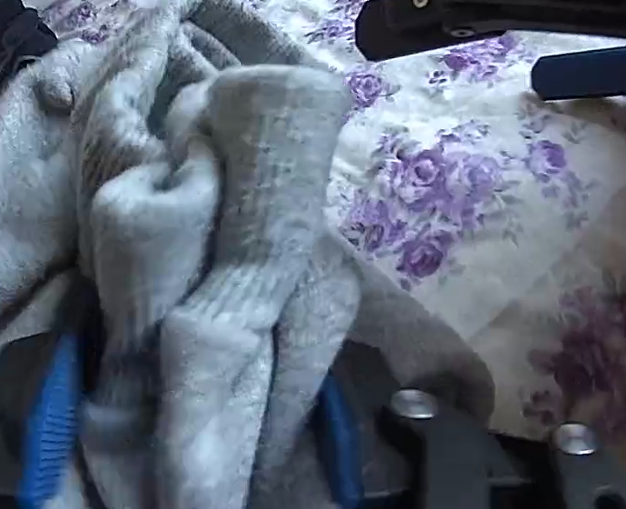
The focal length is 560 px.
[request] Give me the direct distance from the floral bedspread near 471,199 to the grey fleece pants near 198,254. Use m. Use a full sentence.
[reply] The distance from the floral bedspread near 471,199 to the grey fleece pants near 198,254 is 0.14 meters.
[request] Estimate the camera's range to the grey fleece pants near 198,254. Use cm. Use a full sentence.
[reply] Along the camera's viewing axis, the grey fleece pants near 198,254 is 9 centimeters out.
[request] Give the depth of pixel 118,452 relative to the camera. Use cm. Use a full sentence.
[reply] The depth of pixel 118,452 is 9 centimeters.
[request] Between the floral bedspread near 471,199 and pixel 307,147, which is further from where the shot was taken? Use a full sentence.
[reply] In terms of distance to the camera, between pixel 307,147 and the floral bedspread near 471,199 the larger belongs to the floral bedspread near 471,199.
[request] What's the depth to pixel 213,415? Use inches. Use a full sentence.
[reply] In this image, the depth of pixel 213,415 is roughly 3 inches.
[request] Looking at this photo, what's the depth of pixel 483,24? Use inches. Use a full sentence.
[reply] Looking through the camera, pixel 483,24 is about 4 inches away.
